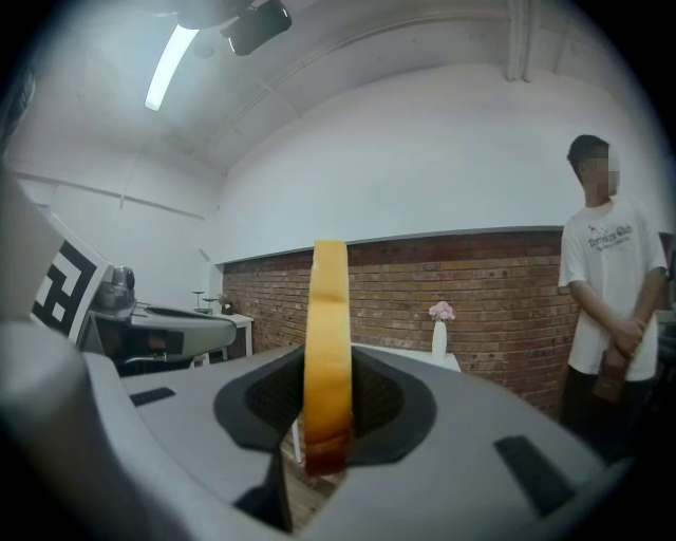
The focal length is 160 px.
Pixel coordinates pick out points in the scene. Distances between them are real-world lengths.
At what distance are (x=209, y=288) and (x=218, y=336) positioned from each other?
8.090ft

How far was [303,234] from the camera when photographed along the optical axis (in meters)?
1.169

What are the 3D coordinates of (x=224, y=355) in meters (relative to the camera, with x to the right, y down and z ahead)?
(-1.526, 1.196, 1.813)

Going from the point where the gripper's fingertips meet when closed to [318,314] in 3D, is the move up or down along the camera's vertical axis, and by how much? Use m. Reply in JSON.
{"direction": "up", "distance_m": 0.029}

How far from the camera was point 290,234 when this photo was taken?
48.70 inches

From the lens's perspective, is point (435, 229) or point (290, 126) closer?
point (435, 229)

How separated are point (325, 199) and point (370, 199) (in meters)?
0.337

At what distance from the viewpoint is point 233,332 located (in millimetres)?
147

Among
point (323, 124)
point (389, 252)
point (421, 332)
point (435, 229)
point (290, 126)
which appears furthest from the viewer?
point (290, 126)

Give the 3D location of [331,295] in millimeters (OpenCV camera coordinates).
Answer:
(-2, 14, 88)

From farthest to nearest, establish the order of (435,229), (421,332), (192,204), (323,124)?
(192,204), (323,124), (421,332), (435,229)

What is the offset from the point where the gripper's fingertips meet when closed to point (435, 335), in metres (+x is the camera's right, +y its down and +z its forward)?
(0.542, 0.293, 0.618)

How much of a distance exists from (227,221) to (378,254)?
199.8 cm

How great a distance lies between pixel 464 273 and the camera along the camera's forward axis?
763mm

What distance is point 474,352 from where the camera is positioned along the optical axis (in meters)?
0.672

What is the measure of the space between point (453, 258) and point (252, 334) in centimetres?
194.0

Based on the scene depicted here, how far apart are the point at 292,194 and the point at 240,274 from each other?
119.4 centimetres

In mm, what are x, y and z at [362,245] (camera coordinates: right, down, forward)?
(199, -167, 1090)

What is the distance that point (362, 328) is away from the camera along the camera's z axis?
1024mm

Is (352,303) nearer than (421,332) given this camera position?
No

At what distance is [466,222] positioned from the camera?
669mm

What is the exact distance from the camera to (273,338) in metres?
1.427

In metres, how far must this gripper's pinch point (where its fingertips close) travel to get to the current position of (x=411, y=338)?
0.967

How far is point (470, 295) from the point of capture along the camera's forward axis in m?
0.733

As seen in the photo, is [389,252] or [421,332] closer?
[421,332]

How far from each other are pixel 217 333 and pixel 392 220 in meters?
0.928

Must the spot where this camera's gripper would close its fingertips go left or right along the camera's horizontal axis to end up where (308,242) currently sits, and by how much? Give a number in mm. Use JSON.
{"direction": "left", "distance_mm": 175}
